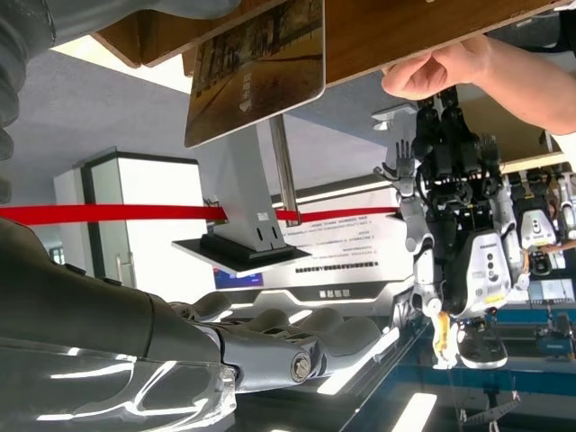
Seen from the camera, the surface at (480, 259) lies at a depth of 184.0 centimeters.
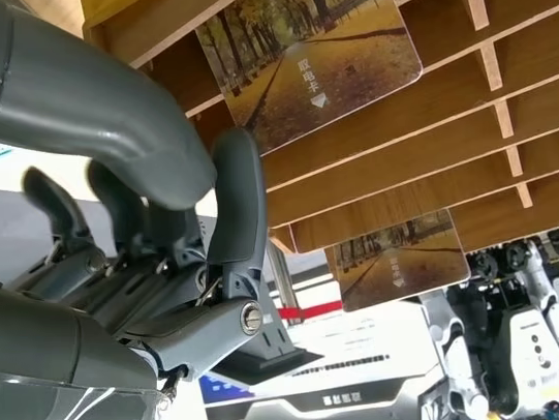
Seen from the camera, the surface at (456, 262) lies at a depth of 22.2 centimeters.
